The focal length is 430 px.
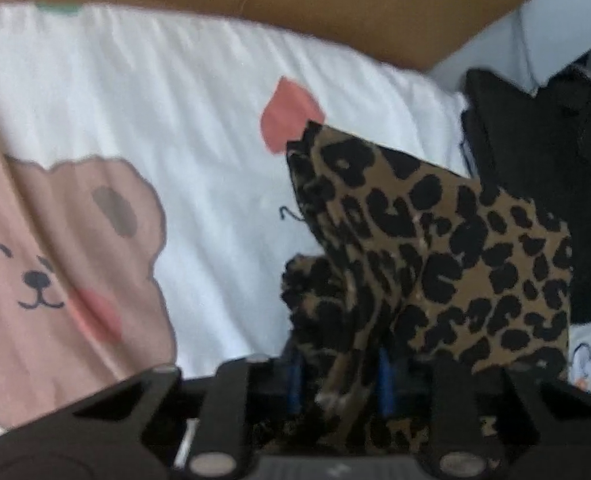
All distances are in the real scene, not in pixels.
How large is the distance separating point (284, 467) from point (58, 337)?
0.192 meters

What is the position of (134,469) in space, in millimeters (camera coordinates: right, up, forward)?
(-27, -36, 57)

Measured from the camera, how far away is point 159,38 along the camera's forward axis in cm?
30.5

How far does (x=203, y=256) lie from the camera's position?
0.261m

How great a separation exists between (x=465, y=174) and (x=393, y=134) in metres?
0.097

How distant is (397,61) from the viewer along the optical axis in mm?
437

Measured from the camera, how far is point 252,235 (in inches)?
11.12

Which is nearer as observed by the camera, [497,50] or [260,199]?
[260,199]

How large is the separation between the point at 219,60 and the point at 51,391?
274mm

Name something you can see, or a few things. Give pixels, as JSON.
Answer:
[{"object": "leopard-print garment", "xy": [445, 259]}]

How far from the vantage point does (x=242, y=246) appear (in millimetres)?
276

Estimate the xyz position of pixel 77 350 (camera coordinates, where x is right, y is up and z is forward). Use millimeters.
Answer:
(-121, -60, 203)

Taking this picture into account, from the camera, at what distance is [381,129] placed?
1.228ft

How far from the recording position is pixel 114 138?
25.8 centimetres

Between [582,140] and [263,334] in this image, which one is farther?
[582,140]

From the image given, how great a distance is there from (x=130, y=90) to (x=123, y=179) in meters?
0.074

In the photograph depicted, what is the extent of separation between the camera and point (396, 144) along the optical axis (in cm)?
37.3

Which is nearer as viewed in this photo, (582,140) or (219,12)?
(219,12)
